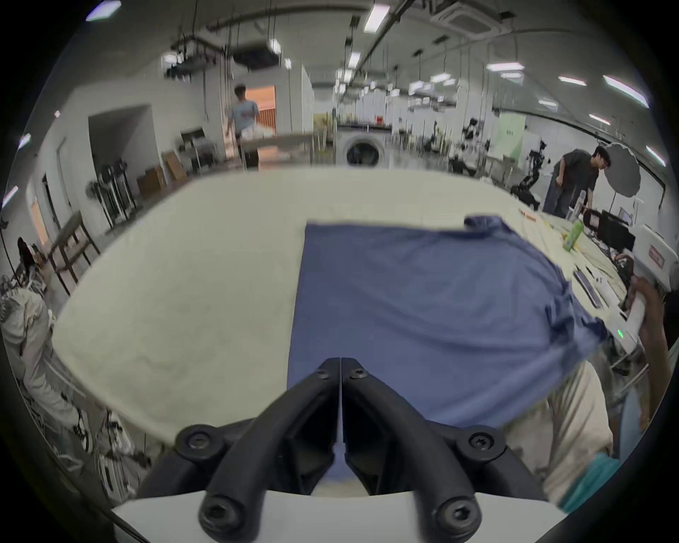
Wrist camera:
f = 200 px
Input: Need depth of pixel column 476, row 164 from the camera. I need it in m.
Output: 3.912 meters
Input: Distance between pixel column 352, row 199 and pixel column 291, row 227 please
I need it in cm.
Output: 24.0 centimeters
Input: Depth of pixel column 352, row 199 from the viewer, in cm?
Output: 58.4 centimeters
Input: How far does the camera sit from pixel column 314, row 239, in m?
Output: 0.397 meters
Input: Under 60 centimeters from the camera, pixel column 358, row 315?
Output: yes
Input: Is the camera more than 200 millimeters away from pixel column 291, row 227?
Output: yes
